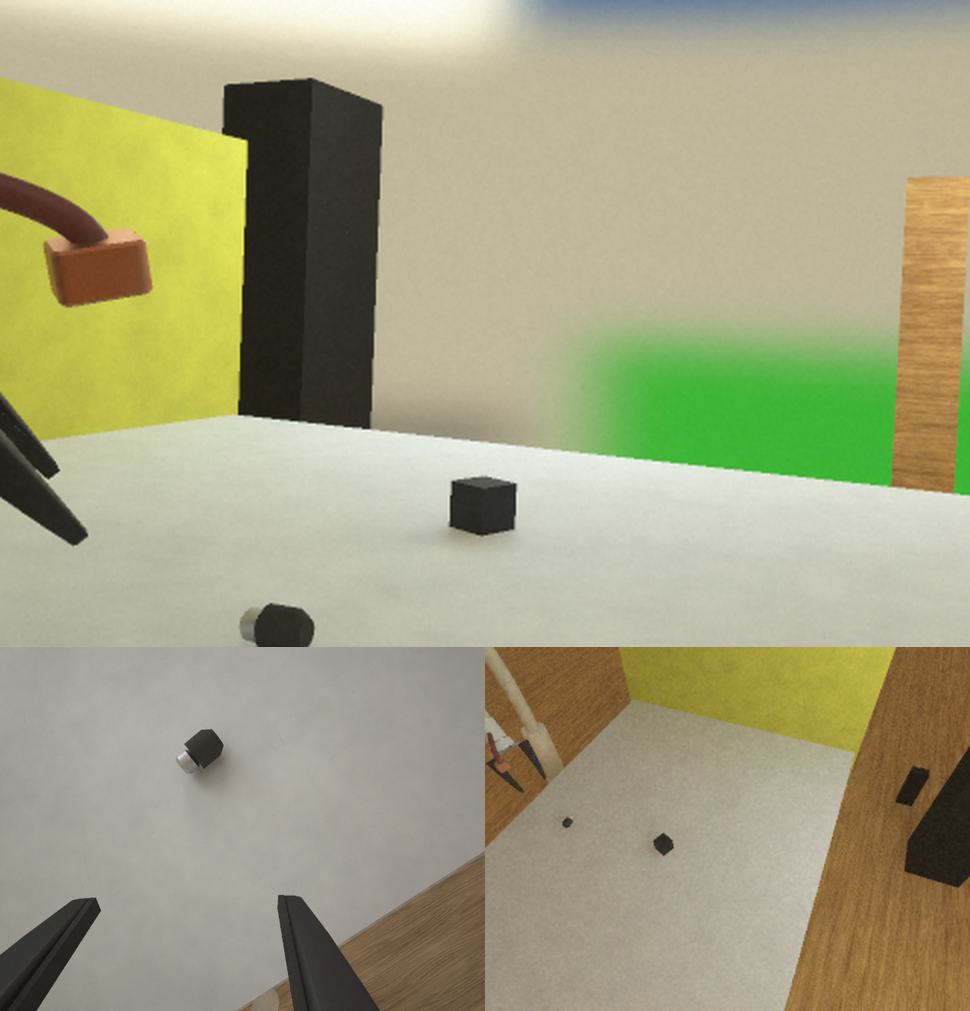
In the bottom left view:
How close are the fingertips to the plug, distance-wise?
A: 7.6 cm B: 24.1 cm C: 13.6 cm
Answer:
C
